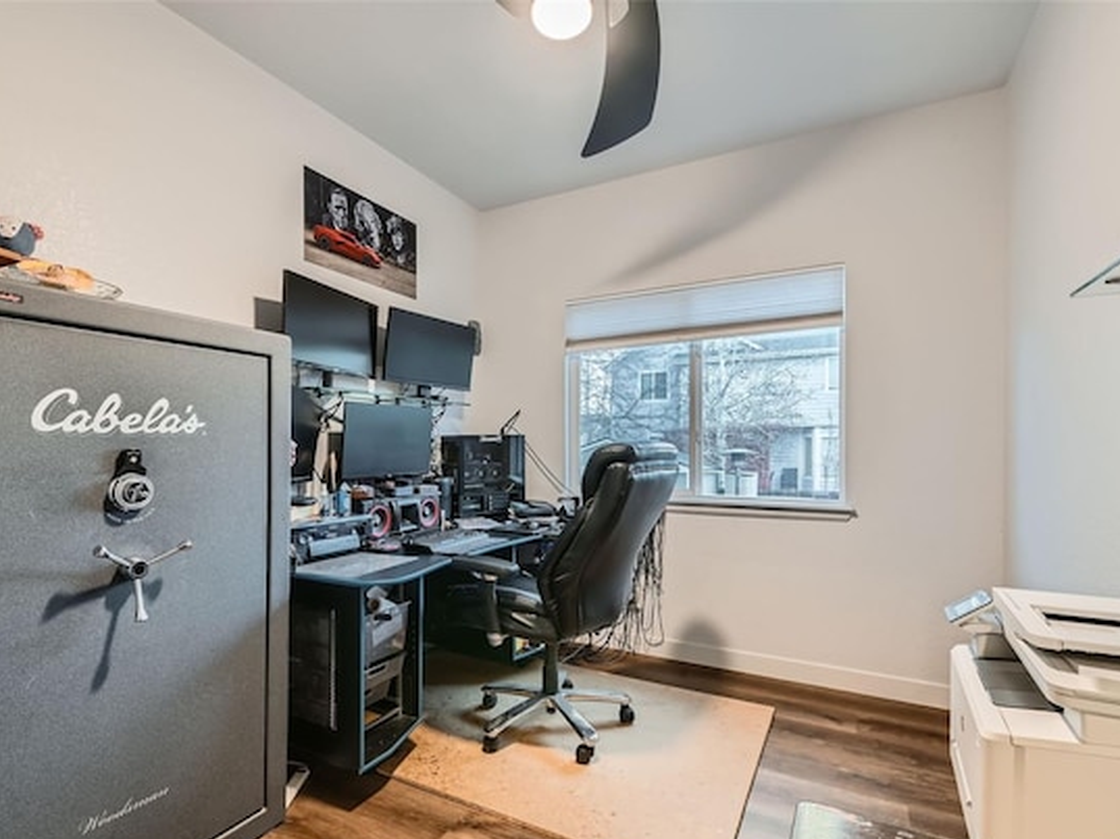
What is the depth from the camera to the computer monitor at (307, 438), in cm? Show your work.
Opposite edges: (305, 388), (305, 479)
Real size parallel to the image plane ≈ 37.2 cm
Size in pixels = 479 - 388 = 91 px
Focal length ≈ 550 px
Distance = focal length × real size / size in pixels = 550 × 37.2 / 91 = 224.8 cm
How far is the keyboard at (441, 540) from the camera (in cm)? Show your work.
Opposite edges: (405, 541), (487, 541)
Real size parallel to the image plane ≈ 35.5 cm
Size in pixels = 487 - 405 = 82 px
Distance = focal length × real size / size in pixels = 550 × 35.5 / 82 = 238.1 cm
